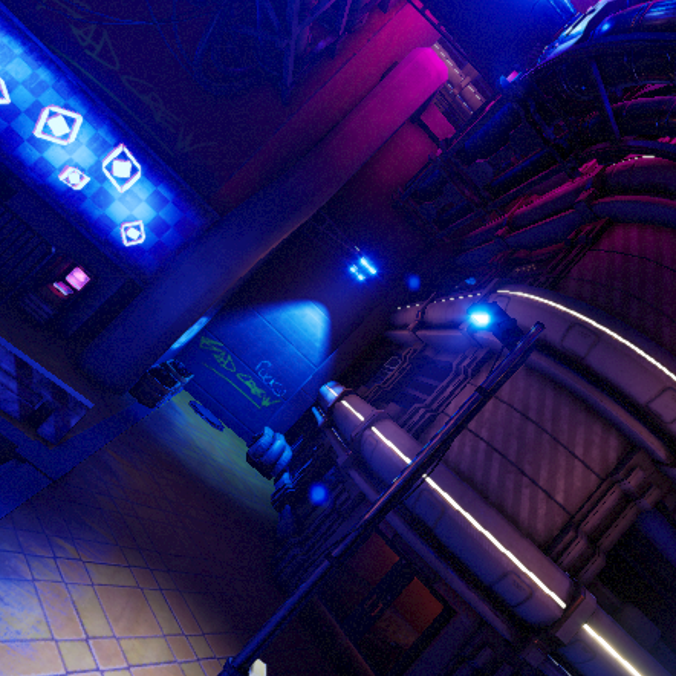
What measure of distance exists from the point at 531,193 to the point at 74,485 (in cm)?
2141

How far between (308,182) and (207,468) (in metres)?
9.95

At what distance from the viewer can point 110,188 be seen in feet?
48.1

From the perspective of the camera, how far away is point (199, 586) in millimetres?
8754

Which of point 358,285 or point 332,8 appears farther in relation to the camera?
point 358,285

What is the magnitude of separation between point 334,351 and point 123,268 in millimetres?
9888

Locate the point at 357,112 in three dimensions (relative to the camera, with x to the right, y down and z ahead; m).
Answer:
(0.74, -7.91, 17.98)

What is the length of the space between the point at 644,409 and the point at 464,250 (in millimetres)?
13809

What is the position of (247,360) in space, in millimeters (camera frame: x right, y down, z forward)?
(-3907, 1049, 21691)

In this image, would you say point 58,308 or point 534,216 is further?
point 534,216

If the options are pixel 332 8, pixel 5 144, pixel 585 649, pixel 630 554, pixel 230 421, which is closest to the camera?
pixel 585 649

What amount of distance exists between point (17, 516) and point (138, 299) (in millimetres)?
8229

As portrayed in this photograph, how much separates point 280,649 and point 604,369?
8.36 meters

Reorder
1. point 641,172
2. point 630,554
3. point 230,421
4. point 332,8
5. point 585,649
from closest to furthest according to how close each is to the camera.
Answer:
point 585,649 → point 630,554 → point 641,172 → point 332,8 → point 230,421

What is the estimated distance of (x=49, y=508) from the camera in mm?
7582

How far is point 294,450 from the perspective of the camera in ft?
70.2

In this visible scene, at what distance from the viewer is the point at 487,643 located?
9.09 meters

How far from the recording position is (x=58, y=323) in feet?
49.8

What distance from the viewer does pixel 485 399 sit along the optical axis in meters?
4.02

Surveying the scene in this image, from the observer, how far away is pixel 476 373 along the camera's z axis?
39.4 ft

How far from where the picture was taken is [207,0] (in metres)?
11.2

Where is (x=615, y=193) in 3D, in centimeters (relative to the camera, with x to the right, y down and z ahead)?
(717, -369, 1241)
